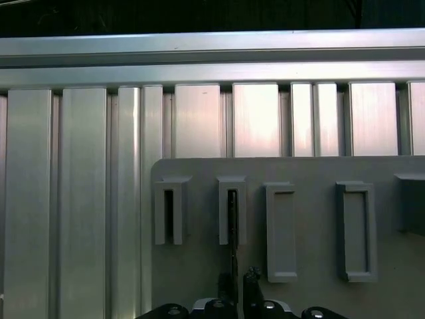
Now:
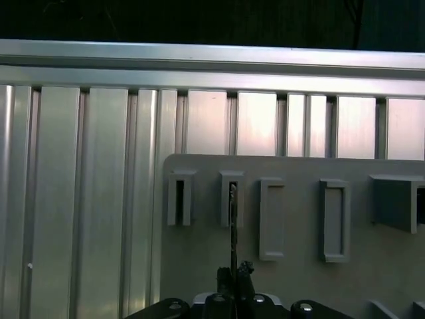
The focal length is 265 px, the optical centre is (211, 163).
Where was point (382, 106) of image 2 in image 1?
[403, 92]
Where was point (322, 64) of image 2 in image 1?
[329, 47]
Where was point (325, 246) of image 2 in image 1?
[346, 262]
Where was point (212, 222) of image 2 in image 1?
[209, 239]
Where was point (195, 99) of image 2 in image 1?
[183, 95]
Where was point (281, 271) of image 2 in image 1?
[294, 294]
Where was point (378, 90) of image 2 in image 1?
[397, 73]
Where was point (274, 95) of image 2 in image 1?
[275, 86]
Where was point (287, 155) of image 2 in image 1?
[294, 155]
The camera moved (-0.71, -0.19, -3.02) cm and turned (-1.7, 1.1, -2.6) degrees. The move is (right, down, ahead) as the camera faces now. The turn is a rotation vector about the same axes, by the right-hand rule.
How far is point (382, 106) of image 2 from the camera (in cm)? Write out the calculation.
Match in image 1: (403, 92)
Lens distortion: small
Without the rotation = (403, 92) rotated by (1.7, -1.1, 2.6) degrees = (400, 93)
Disparity in x = 400 - 382 = 18 px
Pixels from centre = 400 - 211 = 189 px
Depth = (focal length * move right - pixels from centre * move ahead) / disparity = (265 * (-0.71) - 189 * (-3.02)) / 18 = (-188.15 - (-570.78)) / 18 = 382.63 / 18 = 21.3 cm
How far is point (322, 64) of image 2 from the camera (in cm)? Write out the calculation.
Match in image 1: (329, 47)
Lens distortion: small
Without the rotation = (329, 47) rotated by (1.7, -1.1, 2.6) degrees = (330, 44)
Disparity in y = 44 - 64 = -20 px
Pixels from centre = 44 - 163 = -119 px
Depth = (focal length * move down - pixels from centre * move ahead) / disparity = (265 * (-0.19) - (-119) * (-3.02)) / (-20) = (-50.35 - 359.38) / (-20) = -409.73 / (-20) = 20.5 cm
